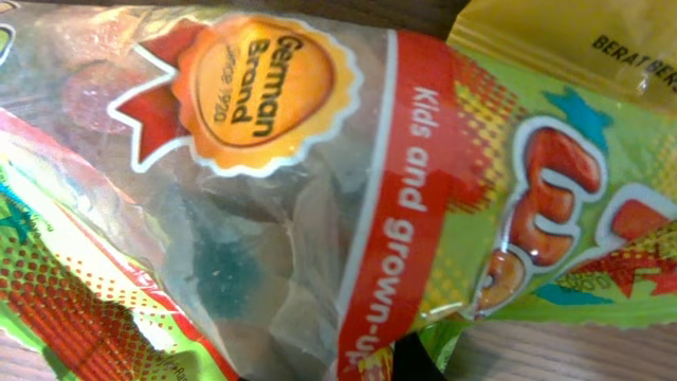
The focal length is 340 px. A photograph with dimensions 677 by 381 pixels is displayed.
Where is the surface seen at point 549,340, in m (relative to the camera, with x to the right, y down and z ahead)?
(0.069, 0.050, 0.113)

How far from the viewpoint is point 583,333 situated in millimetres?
112

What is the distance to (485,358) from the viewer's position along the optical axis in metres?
0.116

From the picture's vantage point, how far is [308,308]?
0.060 metres

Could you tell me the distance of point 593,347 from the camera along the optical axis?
0.376 ft

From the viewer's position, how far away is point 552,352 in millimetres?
115

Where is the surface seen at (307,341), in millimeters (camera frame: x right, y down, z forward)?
(-6, 27, 61)

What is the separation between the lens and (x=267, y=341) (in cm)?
6.2

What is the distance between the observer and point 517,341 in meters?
0.113

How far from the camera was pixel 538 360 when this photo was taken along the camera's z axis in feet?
0.382

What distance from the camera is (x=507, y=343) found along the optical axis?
113 mm

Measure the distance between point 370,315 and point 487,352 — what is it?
7.7 centimetres

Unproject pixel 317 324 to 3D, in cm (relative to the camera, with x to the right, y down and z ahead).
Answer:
(-0.4, 2.3, 6.0)
